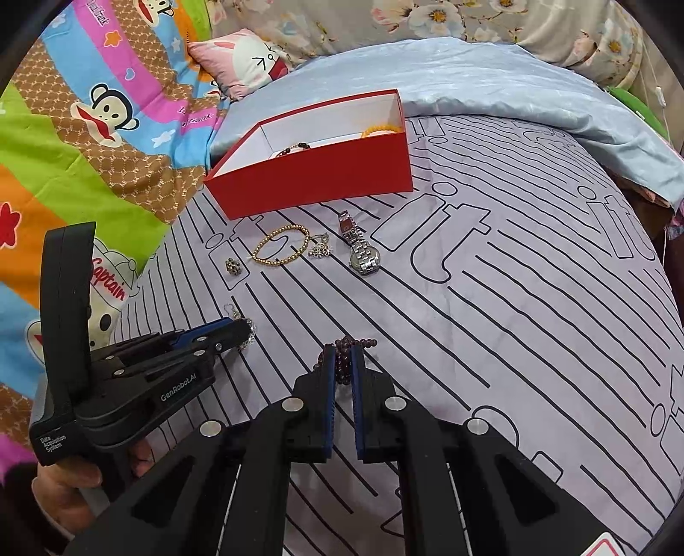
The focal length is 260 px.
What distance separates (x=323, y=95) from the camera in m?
0.442

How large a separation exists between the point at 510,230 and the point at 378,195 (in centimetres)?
13.3

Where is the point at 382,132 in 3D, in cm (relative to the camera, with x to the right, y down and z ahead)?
(5.7, -22.8, 34.1)

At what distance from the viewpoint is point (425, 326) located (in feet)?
0.556

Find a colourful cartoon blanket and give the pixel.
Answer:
[86,128]

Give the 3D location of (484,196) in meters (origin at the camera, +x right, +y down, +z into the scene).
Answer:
(0.135, -0.087, 0.217)

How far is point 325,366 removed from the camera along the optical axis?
10.1cm

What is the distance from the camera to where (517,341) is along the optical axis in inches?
5.63

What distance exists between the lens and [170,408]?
9.6 centimetres

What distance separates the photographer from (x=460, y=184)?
0.234 m

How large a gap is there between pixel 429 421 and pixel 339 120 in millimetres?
403

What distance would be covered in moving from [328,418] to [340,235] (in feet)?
0.607

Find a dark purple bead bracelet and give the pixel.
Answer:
(344, 364)

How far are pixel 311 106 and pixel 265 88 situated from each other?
621 millimetres

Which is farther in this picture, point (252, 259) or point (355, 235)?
point (252, 259)

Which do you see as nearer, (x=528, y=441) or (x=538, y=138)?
(x=528, y=441)

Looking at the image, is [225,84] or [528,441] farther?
[225,84]

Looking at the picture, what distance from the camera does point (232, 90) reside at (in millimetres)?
698

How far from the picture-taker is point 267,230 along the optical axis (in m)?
0.272

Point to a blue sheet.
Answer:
(513, 86)
